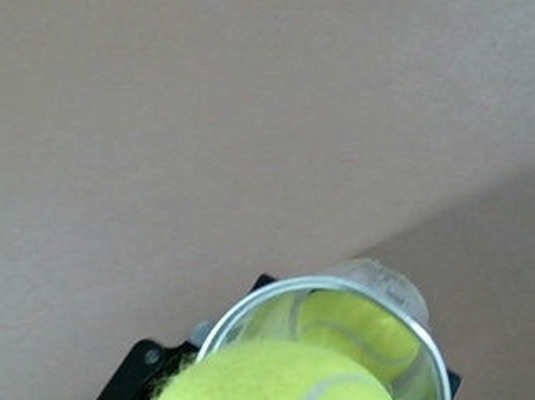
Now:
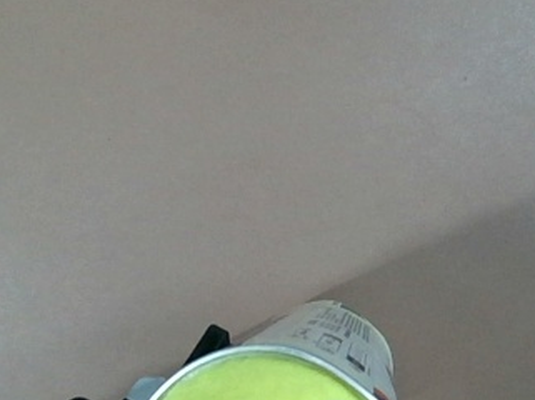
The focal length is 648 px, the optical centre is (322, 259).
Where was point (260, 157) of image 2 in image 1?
[300, 125]
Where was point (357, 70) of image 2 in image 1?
[390, 39]
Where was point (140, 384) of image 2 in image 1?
[200, 327]
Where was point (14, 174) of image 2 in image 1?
[71, 147]
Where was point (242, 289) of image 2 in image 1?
[285, 250]
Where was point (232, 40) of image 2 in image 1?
[271, 15]
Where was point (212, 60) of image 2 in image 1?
[252, 34]
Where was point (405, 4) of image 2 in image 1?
out of view
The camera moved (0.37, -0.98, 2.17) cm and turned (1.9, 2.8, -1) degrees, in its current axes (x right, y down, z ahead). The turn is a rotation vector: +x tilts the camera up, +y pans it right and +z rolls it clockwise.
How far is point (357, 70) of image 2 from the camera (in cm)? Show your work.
Same point in image 1: (390, 39)
Lens distortion: small
Corrected for the turn = (390, 39) rotated by (-1.9, -2.8, 1) degrees = (361, 64)
Parallax in y = 64 - 70 = -6 px, too small to triangulate
Estimated depth ≈ 34.9 cm
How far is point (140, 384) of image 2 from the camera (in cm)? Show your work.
Same point in image 1: (200, 327)
Lens distortion: small
Corrected for the turn = (200, 327) rotated by (-1.9, -2.8, 1) degrees = (165, 347)
Parallax in y = 347 - 384 = -37 px
Pixels from centre = 347 - 259 = 88 px
Depth = (focal length * move down - pixels from centre * move ahead) / parallax = (648 * (-0.98) - 88 * 2.17) / (-37) = (-635.04 - 190.96) / (-37) = -826 / (-37) = 22.3 cm
